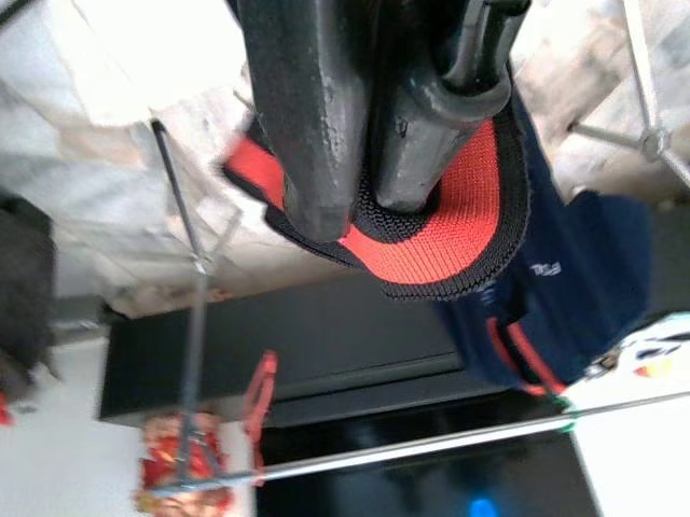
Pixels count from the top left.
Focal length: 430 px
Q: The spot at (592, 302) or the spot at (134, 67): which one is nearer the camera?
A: spot at (592, 302)
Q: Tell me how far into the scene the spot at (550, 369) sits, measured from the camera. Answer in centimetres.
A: 66.5
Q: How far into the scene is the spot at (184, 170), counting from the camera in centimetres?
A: 119.0
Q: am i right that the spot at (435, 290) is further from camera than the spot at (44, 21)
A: No
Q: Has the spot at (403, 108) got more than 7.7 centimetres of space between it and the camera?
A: No
